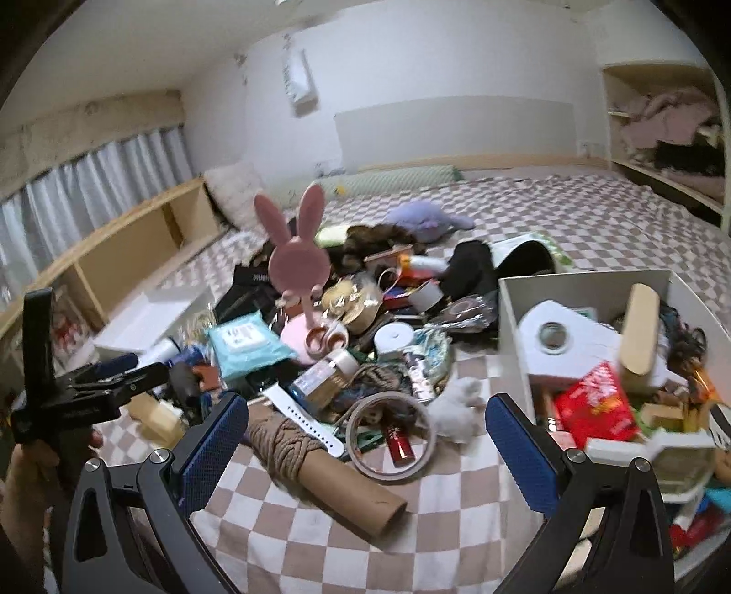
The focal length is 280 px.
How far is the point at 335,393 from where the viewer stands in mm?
311

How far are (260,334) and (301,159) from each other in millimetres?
1141

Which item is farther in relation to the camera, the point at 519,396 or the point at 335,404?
the point at 335,404

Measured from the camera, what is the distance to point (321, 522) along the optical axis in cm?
20.6

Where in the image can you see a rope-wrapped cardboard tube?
[320,466]

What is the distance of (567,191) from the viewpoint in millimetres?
760

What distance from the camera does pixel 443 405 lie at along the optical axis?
254 mm

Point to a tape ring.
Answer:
(388,439)

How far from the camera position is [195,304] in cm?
58.1

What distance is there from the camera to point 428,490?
215mm

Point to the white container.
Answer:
[516,320]

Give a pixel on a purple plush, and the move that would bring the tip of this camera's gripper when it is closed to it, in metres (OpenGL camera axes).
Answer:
(425, 220), offset (0.123, 0.243, -0.458)

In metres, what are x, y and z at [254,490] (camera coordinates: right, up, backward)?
(-0.122, -0.189, -0.242)

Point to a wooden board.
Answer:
[639, 329]

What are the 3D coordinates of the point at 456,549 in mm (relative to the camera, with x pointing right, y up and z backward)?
(71, -192, -161)

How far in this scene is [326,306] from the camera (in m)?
0.42

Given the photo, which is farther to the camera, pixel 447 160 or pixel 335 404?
pixel 447 160

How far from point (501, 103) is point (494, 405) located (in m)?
1.36

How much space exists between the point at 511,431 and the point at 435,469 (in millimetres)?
182

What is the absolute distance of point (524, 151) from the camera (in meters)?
1.00

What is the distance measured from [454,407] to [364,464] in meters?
0.10

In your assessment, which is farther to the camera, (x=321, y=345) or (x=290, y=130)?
(x=290, y=130)
